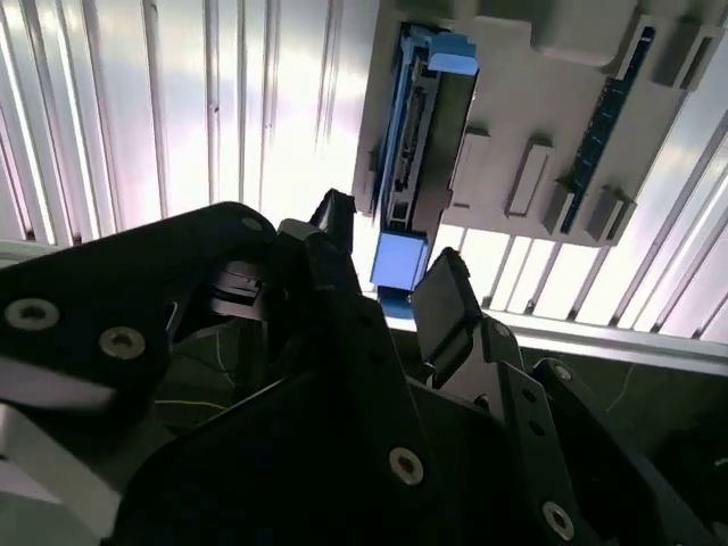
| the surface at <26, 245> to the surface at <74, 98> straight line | 15 centimeters |
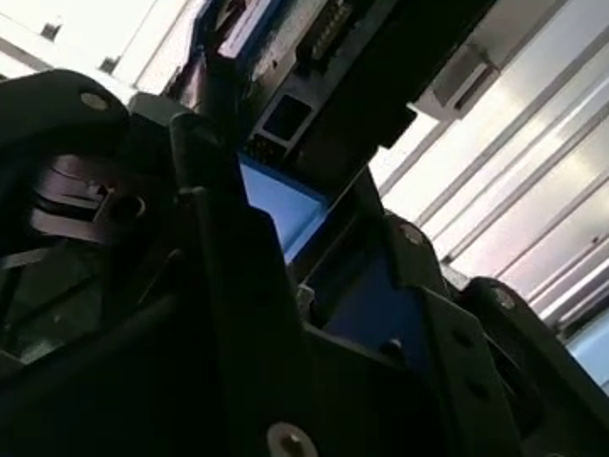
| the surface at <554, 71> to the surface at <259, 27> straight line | 32 centimeters |
